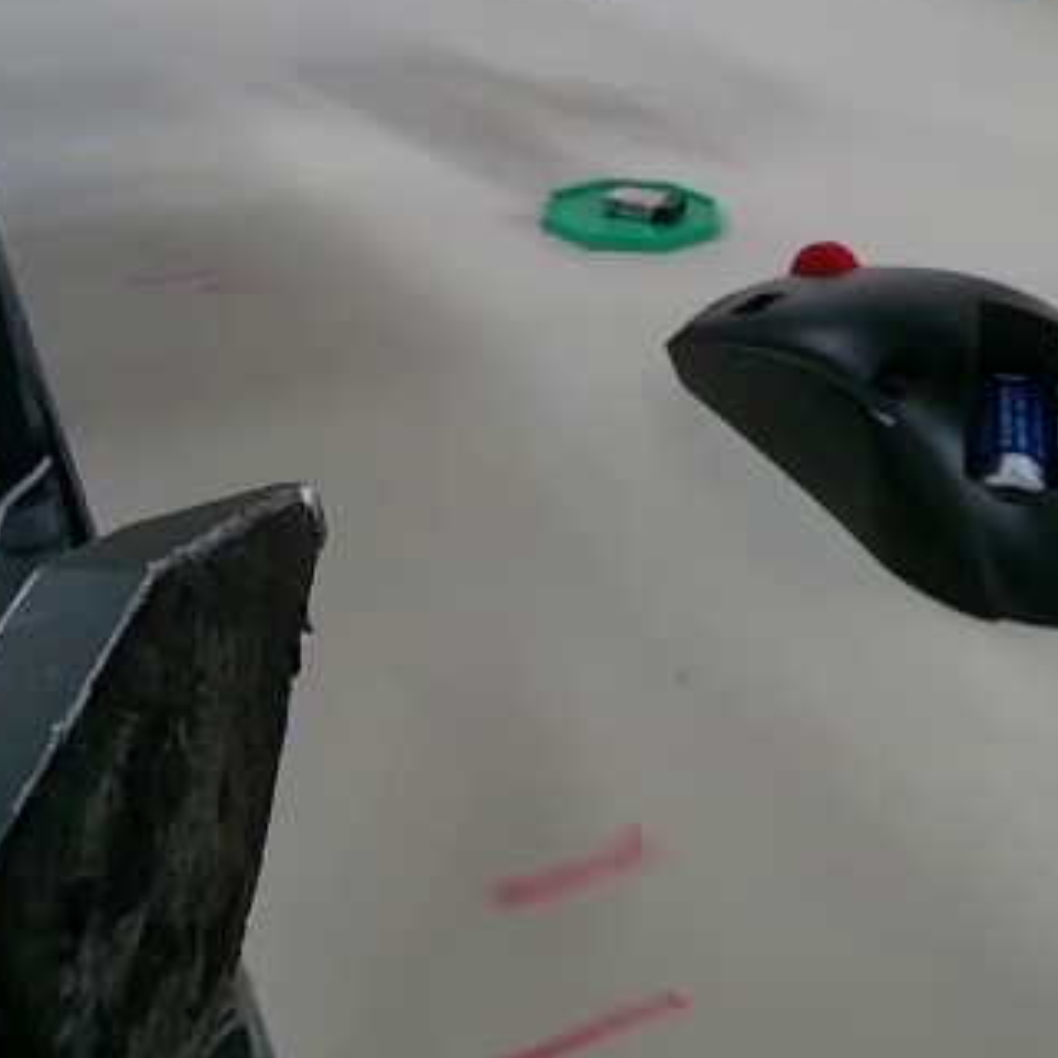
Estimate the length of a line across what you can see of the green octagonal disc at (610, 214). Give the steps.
Physical size ≈ 4.7 cm
Opposite edges: (543, 214), (719, 214)
Apparent size = 719 - 543 = 176 px
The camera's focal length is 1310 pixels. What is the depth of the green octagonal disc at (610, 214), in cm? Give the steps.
Distance = focal length · physical size / apparent size = 1310 · 4.7 / 176 = 35.0 cm
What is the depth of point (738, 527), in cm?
22.3
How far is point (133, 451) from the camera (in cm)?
23.6
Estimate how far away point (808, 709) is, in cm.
18.0
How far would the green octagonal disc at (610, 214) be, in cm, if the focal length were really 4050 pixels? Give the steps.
Distance = focal length · physical size / apparent size = 4050 · 4.7 / 176 = 108.2 cm
